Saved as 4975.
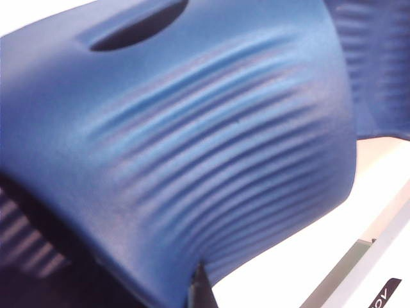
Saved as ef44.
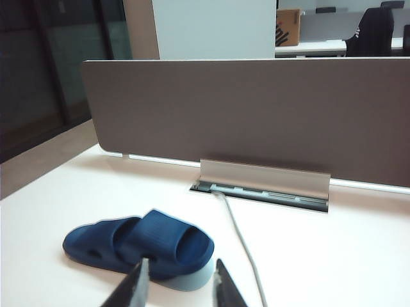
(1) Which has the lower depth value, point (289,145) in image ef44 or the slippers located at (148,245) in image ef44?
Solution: slippers located at (148,245) in image ef44
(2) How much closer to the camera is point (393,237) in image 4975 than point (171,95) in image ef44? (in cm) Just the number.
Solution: 50.6
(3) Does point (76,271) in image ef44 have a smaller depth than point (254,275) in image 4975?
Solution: no
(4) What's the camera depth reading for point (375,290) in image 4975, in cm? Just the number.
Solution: 34.4
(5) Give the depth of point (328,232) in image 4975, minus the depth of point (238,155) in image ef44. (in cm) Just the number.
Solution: -60.5
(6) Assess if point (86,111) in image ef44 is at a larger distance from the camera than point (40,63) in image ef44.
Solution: yes
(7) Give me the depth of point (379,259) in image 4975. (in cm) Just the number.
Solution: 34.3
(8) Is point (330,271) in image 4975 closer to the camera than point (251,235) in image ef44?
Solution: yes
